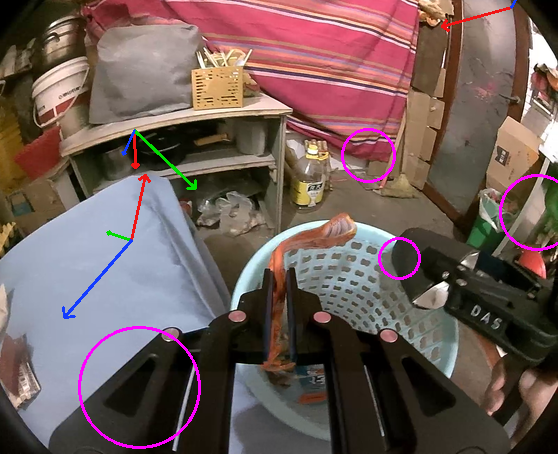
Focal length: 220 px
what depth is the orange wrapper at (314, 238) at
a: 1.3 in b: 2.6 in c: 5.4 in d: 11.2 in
c
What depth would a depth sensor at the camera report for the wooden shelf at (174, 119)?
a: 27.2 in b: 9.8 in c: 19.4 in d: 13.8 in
c
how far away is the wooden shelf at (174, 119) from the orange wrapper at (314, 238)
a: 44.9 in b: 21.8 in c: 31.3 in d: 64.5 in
b
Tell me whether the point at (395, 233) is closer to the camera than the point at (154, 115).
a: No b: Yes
a
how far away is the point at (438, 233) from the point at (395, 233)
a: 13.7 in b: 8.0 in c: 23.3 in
a
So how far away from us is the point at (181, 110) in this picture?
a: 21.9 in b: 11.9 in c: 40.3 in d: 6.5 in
a
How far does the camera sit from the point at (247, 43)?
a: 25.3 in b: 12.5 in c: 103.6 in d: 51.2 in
a
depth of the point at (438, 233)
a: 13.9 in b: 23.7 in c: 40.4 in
c
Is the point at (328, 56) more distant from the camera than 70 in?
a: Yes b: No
b
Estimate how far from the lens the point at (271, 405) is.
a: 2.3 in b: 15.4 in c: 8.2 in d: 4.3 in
d
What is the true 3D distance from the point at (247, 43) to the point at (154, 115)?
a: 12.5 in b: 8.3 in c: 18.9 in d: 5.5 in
c
